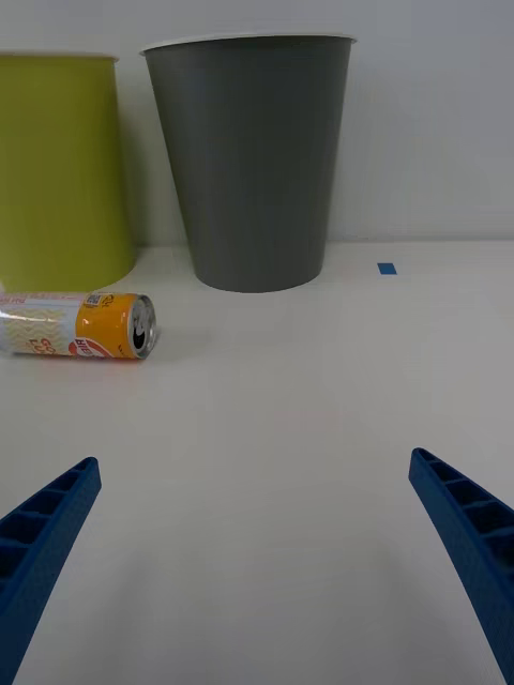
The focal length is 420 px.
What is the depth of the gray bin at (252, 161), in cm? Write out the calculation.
True size ≈ 22.8 cm
Edge pixels: (247, 35), (247, 292)
Size in the image = 292 − 35 = 257 px
Depth = focal length × true size ÷ size in the image = 420 × 22.8 ÷ 257 = 37.3 cm
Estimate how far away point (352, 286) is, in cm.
46.5
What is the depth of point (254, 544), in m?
0.20
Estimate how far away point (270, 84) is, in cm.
34.5
